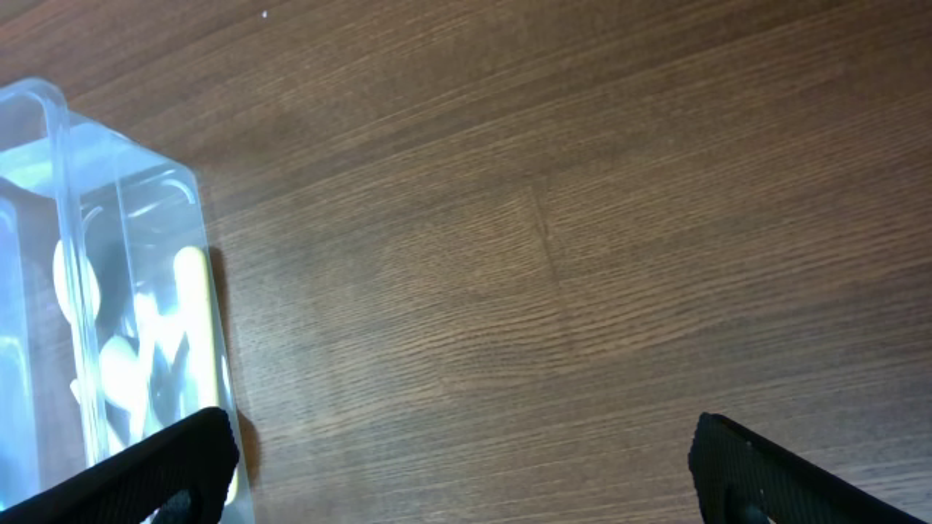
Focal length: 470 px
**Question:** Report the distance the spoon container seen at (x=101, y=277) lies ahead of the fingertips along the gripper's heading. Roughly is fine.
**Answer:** About 21 cm

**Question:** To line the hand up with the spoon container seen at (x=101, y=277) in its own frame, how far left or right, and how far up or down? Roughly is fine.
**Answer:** Left: 24 cm; down: 7 cm

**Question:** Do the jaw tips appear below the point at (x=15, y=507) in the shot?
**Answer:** No

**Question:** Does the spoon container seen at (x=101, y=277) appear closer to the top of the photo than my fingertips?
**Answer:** Yes

